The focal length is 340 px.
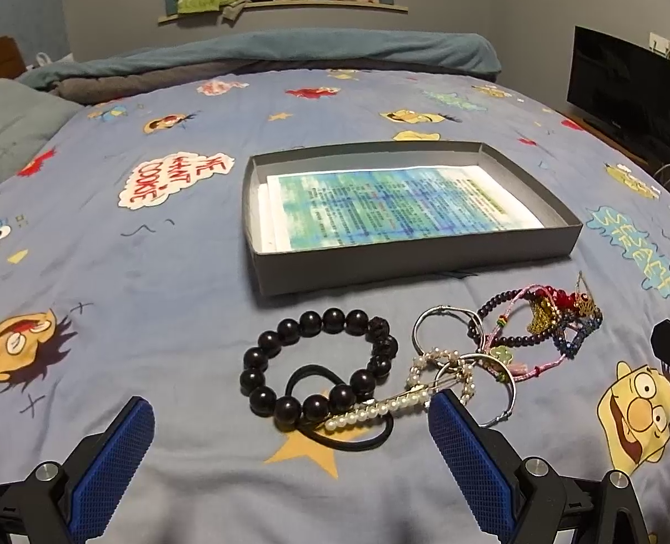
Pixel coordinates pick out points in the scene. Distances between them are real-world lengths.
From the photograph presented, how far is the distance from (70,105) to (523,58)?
242.1cm

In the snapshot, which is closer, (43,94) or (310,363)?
(310,363)

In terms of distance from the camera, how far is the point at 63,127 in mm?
685

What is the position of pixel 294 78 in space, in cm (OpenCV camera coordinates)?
(-10.3, -57.6, 89.4)

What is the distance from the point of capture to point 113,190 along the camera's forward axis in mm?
376

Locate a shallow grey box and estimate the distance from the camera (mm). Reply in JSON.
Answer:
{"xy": [409, 263], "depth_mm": 241}

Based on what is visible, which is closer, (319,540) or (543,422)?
(319,540)

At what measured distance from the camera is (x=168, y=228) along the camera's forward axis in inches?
12.20

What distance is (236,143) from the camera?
483 millimetres

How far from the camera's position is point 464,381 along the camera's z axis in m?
0.183

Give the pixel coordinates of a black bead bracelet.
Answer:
(320, 361)

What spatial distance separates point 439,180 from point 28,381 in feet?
1.453

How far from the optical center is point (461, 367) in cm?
18.6

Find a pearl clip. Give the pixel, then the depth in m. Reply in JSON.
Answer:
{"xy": [376, 411], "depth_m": 0.170}

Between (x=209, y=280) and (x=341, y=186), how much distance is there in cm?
18.1

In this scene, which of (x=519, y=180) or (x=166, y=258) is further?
(x=519, y=180)

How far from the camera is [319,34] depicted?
101.3cm

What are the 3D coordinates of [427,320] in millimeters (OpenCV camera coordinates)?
(62, 31, 221)

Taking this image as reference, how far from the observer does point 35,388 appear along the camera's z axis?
0.522 feet

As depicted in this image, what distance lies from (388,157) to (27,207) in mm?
519
